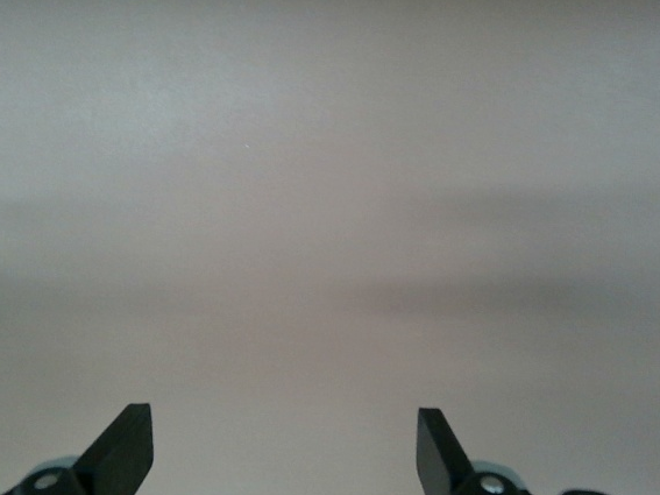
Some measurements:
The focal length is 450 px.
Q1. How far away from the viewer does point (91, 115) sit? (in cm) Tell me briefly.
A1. I'd estimate 43.7 centimeters.

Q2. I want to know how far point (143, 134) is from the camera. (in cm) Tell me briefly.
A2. About 43.9 centimeters from the camera.

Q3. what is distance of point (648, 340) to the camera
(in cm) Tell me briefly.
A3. It's roughly 45.8 centimeters from the lens.

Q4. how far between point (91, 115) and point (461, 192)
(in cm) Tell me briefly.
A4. About 37.0 centimeters, straight-line.

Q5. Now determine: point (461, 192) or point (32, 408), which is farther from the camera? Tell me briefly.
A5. Point (32, 408), it's more distant.

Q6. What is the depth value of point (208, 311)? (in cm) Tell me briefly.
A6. Its depth is about 48.0 centimeters.

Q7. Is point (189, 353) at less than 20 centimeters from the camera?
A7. nope

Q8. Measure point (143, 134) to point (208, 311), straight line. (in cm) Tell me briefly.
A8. Approximately 19.3 centimeters.

